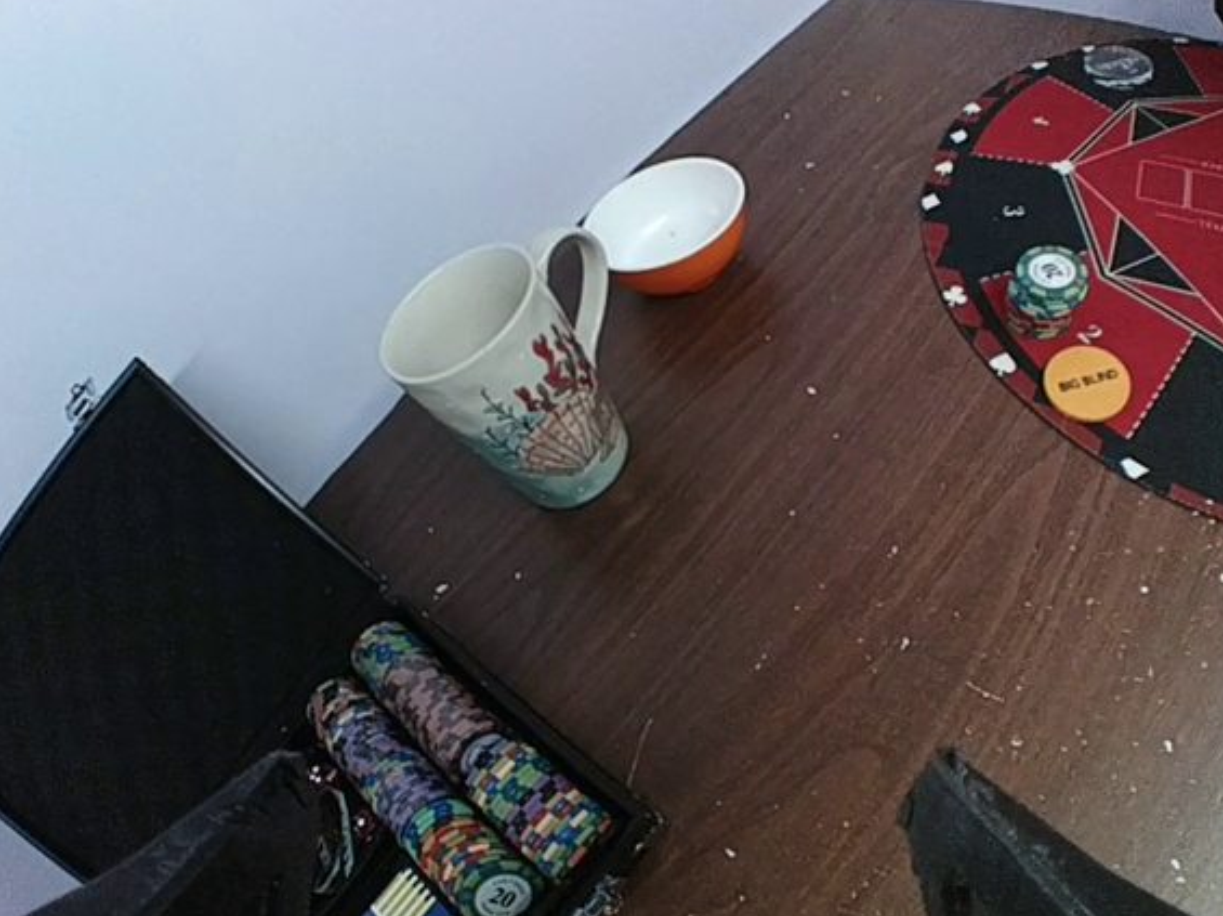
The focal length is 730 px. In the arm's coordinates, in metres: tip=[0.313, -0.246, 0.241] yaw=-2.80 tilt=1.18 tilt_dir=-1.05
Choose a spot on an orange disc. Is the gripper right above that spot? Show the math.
Orange disc: pixel (1087, 380)
Where the gripper would land: (835, 888)
Offset right in the picture ≈ 0.178 m
Offset up in the picture ≈ 0.214 m
Picture right, in the arm's axes = (cos(yaw), sin(yaw)) = (cos(-2.80), sin(-2.80)) = (-0.942, -0.335)
Picture up, in the arm's axes = (-sin(yaw), cos(yaw)) = (0.335, -0.942)
Move = offset right * picture right + offset up * picture up = 0.178 * (-0.942, -0.335) + 0.214 * (0.335, -0.942) = (-0.096, -0.261) m
New position = tip + move = (0.313, -0.246) + (-0.096, -0.261) = (0.217, -0.507) m
Distance to move = sqrt((-0.096)^2 + (-0.261)^2) = 0.278 m
Lined up (within 0.02 m)? 0.278 >= 0.02, so no
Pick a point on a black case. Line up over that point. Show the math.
Black case: pixel (139, 642)
Where the gripper would land: (835, 888)
Offset right in the picture ≈ -0.352 m
Offset up in the picture ≈ 0.115 m
Picture right, in the arm's axes = (cos(yaw), sin(yaw)) = (cos(-2.80), sin(-2.80)) = (-0.942, -0.335)
Picture up, in the arm's axes = (-sin(yaw), cos(yaw)) = (0.335, -0.942)
Move = offset right * picture right + offset up * picture up = -0.352 * (-0.942, -0.335) + 0.115 * (0.335, -0.942) = (0.370, 0.010) m
New position = tip + move = (0.313, -0.246) + (0.370, 0.010) = (0.683, -0.236) m
Distance to move = sqrt(0.370^2 + 0.010^2) = 0.370 m
Lined up already (within 0.02 m)? 0.370 >= 0.02, so no
